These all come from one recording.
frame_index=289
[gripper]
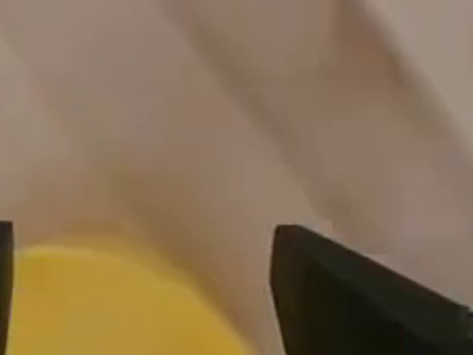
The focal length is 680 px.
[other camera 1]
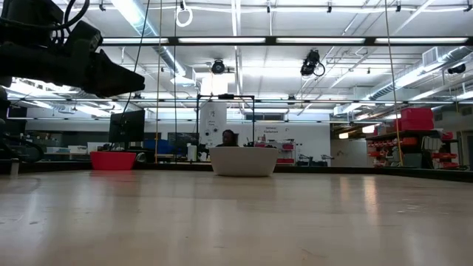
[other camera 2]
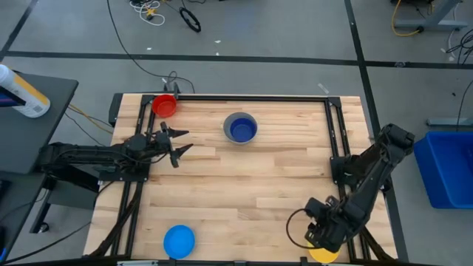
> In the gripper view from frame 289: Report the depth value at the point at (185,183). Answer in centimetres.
About 22.1 cm.
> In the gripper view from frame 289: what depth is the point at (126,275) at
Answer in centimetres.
About 22.8 cm.
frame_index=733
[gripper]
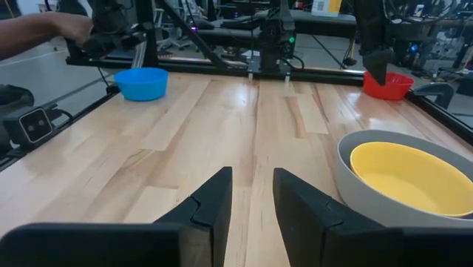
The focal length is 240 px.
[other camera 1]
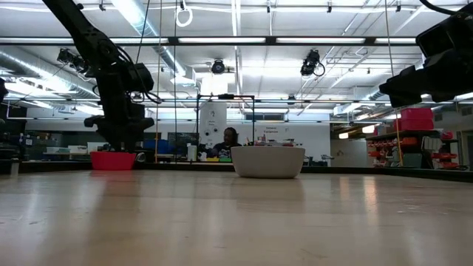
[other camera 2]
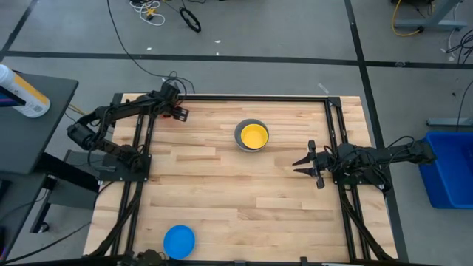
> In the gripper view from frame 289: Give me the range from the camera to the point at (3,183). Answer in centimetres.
About 21.8 cm.
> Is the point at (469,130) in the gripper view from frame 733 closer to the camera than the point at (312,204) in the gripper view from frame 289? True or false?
False.
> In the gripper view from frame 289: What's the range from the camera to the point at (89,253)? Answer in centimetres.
About 22.2 cm.
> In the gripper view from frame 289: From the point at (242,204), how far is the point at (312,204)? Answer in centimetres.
About 2.1 cm.
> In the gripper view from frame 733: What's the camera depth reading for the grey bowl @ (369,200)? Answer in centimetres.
About 23.9 cm.
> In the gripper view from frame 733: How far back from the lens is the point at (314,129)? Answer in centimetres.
About 45.6 cm.
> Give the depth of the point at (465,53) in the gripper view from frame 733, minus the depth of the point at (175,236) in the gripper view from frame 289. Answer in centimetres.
295.0 cm.
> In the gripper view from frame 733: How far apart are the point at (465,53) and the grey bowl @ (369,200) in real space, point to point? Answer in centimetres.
About 432.8 cm.
